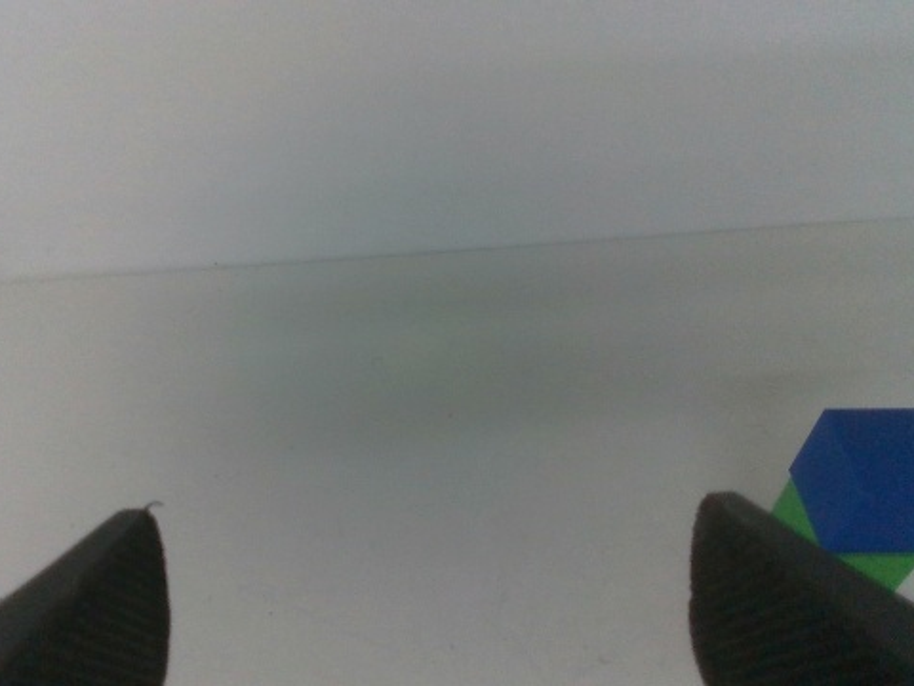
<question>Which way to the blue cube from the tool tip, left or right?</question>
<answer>Right, judging by the image.</answer>
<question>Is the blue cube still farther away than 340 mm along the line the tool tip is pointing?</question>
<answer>No</answer>
